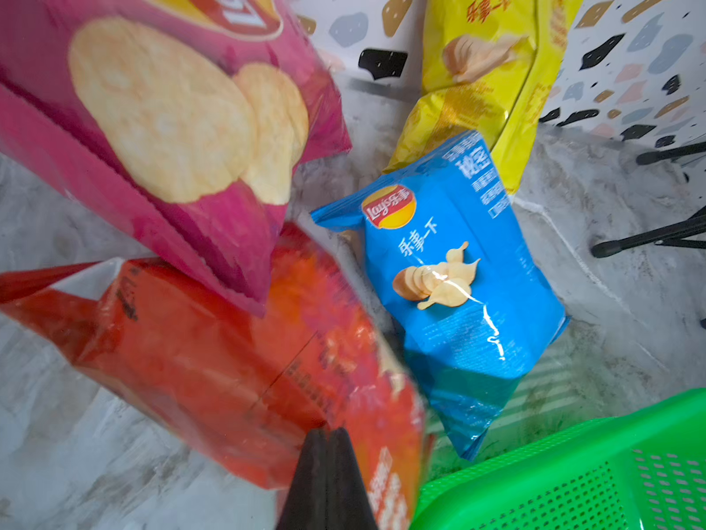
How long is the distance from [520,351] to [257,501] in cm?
21.3

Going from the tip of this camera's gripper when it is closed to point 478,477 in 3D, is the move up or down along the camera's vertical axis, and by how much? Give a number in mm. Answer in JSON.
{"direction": "down", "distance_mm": 53}

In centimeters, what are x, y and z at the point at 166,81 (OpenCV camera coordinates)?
(-5.6, -5.1, 8.6)

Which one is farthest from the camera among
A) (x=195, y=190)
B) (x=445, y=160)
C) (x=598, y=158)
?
(x=598, y=158)

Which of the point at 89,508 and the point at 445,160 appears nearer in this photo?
the point at 89,508

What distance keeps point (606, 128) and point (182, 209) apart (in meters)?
0.661

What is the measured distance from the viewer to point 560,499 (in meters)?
0.286

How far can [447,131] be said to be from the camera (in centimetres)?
28.8

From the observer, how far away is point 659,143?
0.588 m

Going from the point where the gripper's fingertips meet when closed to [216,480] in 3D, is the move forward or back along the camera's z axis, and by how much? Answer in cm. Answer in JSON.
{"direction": "forward", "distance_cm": 8.9}

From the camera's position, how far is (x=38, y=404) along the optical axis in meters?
0.156

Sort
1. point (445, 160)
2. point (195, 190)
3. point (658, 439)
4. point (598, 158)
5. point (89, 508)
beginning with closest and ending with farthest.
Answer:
1. point (195, 190)
2. point (89, 508)
3. point (445, 160)
4. point (658, 439)
5. point (598, 158)

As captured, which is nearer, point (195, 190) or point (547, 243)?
point (195, 190)

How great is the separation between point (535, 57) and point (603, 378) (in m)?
0.329

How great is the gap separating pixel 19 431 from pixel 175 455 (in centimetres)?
8.5

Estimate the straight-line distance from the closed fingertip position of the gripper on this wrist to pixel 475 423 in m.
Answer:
0.189

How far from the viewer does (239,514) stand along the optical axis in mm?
183

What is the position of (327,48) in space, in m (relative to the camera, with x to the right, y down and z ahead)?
(-0.027, -0.207, 0.309)

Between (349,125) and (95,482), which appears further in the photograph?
(349,125)

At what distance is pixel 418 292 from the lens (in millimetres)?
220

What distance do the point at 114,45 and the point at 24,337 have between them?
18.4cm

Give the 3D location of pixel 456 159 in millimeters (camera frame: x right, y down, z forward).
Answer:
(78, -75, 237)

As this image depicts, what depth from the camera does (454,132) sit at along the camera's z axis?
0.939 feet

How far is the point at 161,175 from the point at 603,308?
1.610ft

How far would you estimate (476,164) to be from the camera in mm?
240

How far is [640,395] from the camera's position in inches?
15.09

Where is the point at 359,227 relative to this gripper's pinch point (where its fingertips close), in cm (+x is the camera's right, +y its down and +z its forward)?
(1.3, -7.9, 13.0)
